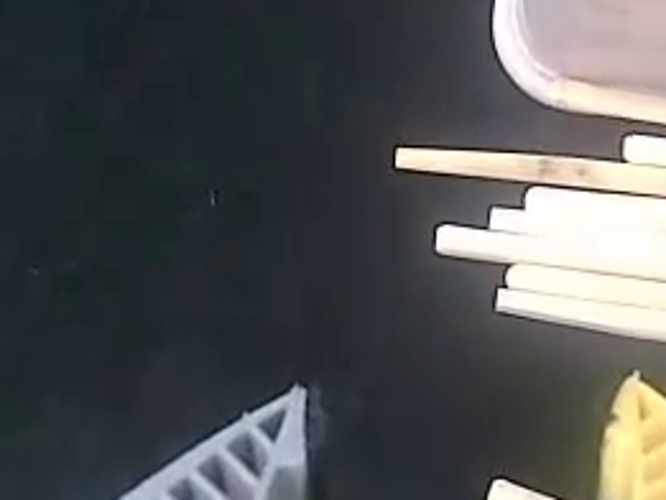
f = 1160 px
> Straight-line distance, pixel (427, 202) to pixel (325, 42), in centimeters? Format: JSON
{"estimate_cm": 3.9}
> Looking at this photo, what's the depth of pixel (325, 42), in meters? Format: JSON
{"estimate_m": 0.231}
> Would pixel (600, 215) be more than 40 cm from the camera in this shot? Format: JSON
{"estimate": false}
